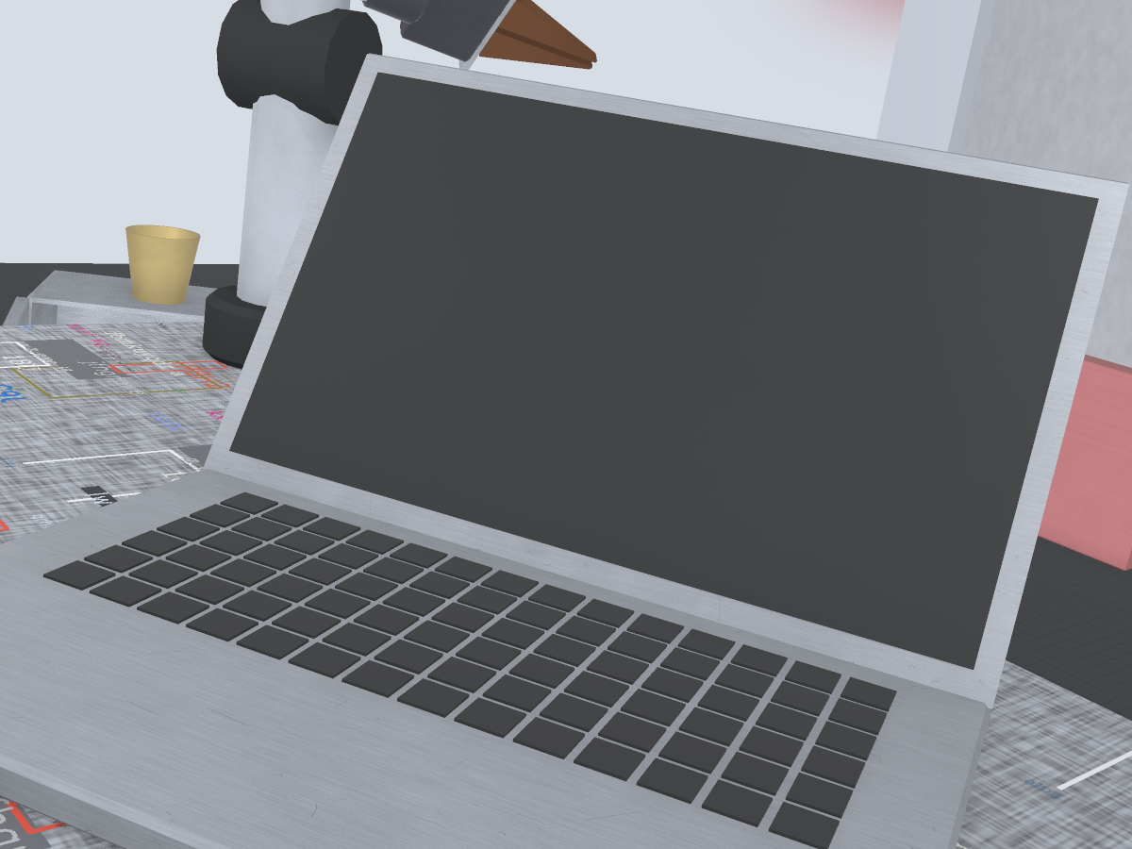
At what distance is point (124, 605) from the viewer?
43.8 cm

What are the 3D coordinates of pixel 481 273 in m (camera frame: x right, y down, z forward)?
(-0.035, -0.062, 0.564)

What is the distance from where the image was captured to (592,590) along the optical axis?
20.00 inches

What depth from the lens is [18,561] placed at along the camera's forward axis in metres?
0.457

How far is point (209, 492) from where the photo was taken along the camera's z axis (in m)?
0.545

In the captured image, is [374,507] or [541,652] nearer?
[541,652]

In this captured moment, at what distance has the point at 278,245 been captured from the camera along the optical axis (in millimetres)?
763

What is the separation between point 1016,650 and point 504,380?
257.8 cm

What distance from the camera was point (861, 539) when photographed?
0.491 m

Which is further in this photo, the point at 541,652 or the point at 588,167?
the point at 588,167

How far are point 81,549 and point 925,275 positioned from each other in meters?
0.320

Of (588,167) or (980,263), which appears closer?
(980,263)

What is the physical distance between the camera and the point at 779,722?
1.398ft

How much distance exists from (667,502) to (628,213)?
0.122 metres

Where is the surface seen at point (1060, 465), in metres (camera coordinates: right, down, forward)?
(1.300, 0.108, 3.603)

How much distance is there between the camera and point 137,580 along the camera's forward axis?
455mm

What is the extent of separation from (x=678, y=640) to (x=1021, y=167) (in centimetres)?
22.0

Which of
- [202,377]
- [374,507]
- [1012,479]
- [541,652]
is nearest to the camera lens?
[541,652]

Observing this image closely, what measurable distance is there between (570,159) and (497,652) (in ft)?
0.732

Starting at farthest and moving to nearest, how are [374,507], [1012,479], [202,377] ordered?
[202,377], [374,507], [1012,479]

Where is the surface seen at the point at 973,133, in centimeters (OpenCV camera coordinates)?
(145.3, -103.9, 489.4)

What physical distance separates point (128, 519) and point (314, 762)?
0.179 metres

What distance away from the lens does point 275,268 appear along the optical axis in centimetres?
76.6
